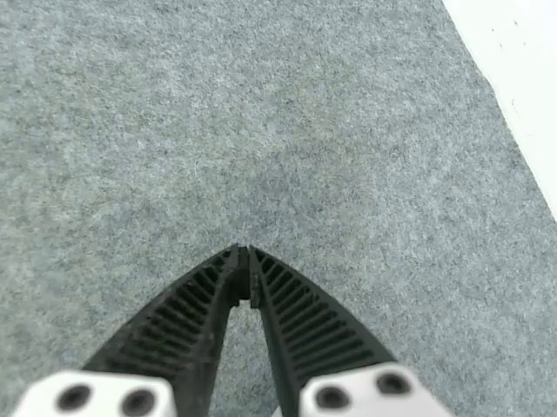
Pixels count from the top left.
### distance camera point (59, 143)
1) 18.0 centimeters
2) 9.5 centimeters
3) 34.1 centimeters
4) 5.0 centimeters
1) 18.0 centimeters

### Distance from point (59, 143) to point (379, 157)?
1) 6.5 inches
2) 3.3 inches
1) 6.5 inches

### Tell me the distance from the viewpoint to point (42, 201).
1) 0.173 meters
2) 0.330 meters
1) 0.173 meters

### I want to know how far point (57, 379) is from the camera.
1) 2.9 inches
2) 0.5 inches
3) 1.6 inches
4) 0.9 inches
1) 2.9 inches

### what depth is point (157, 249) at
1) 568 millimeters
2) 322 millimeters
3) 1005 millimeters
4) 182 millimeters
4) 182 millimeters

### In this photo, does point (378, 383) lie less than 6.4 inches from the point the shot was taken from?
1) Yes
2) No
1) Yes

